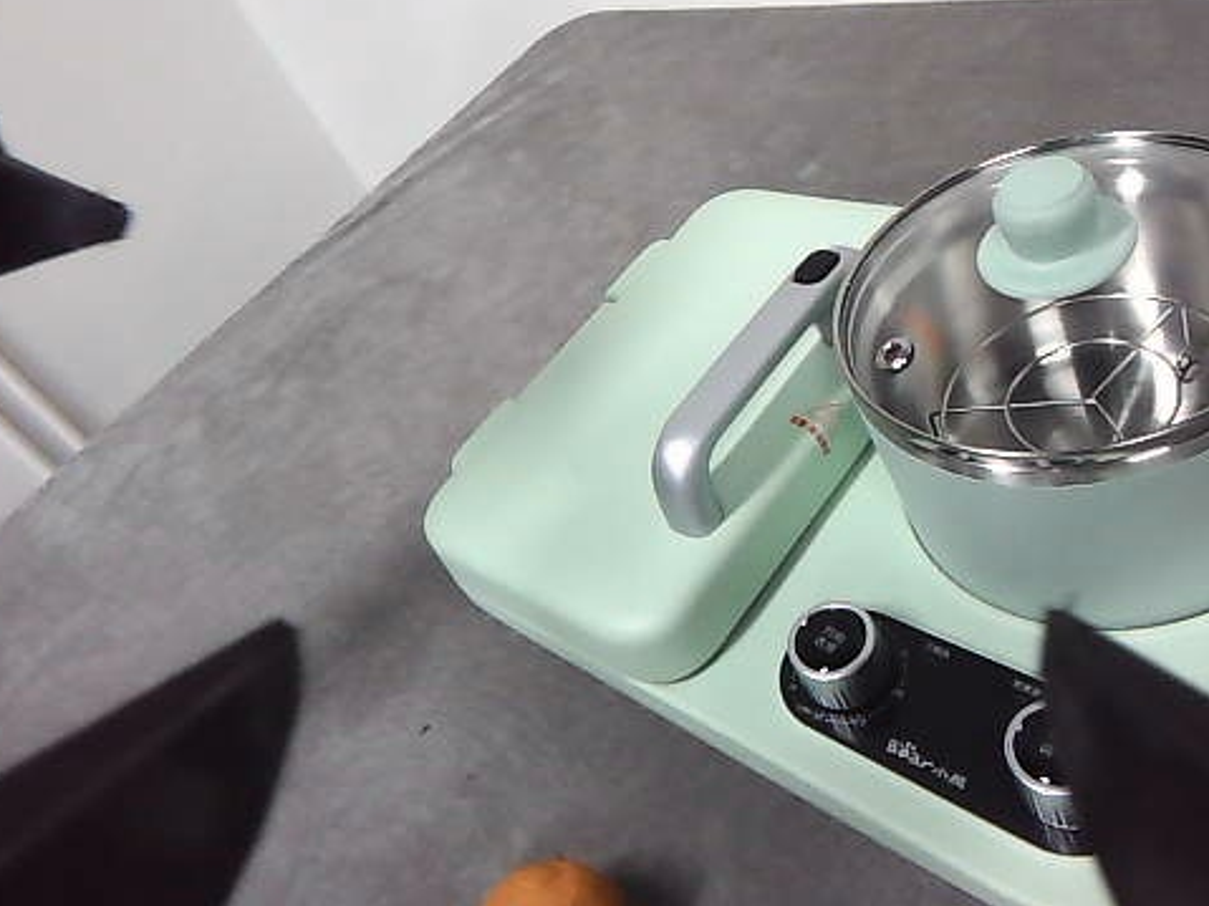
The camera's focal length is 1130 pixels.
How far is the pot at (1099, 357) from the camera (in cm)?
39.5
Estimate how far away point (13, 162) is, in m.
0.391
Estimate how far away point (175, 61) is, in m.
1.447
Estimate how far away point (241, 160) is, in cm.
153.8
